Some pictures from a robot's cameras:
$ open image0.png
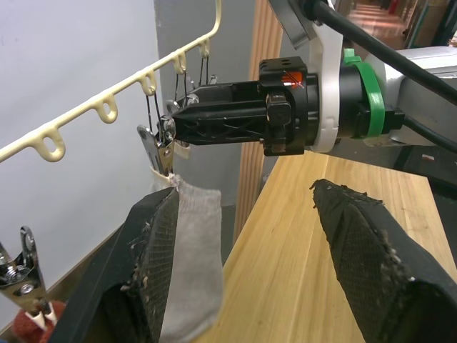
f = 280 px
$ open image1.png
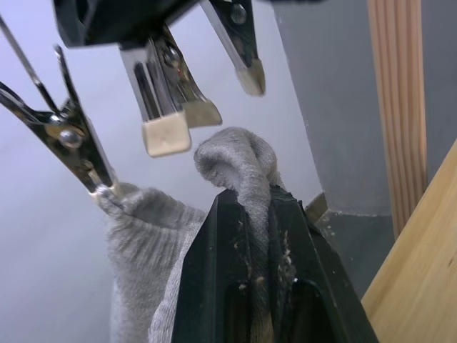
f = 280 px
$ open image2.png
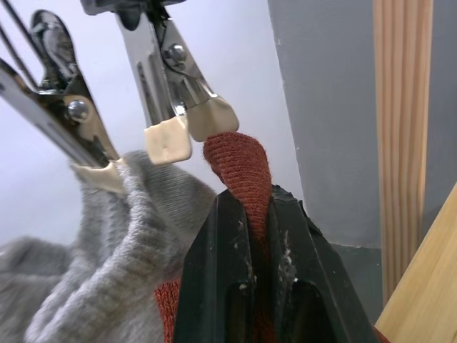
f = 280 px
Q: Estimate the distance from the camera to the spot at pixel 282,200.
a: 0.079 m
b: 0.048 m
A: a
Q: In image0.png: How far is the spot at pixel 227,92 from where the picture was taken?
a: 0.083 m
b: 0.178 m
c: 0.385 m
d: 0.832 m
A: b
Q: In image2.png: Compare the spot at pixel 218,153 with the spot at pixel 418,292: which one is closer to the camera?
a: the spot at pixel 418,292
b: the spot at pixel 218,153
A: b
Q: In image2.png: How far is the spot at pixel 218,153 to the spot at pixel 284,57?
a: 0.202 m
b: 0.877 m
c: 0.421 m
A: b
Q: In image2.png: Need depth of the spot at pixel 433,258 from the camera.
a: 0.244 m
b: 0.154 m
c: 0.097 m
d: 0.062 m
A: a
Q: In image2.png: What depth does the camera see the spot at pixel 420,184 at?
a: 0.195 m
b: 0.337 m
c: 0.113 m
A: b
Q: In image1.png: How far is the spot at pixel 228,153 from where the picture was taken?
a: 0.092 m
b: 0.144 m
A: a
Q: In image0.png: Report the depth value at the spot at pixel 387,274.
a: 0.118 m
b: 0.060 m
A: b
